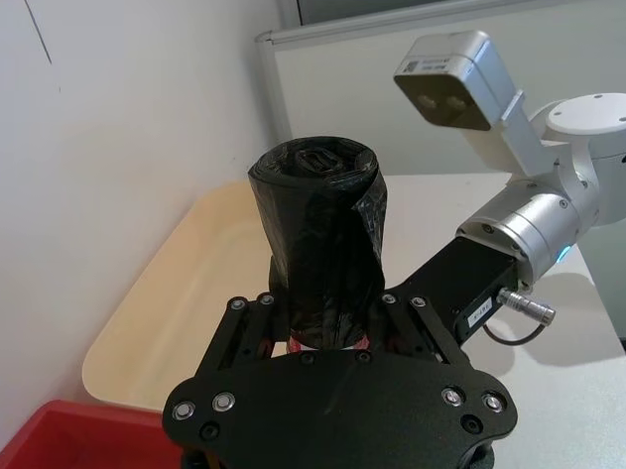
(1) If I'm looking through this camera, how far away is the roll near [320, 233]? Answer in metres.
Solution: ~0.137 metres
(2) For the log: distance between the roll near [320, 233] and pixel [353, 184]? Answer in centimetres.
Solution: ~2.1 centimetres
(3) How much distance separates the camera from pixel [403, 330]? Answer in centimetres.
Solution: ~14.2 centimetres
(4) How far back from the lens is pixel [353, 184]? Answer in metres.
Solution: ~0.129 metres
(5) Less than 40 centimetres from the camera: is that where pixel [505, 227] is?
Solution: yes
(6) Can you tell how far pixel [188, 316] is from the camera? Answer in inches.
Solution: ~20.4 inches
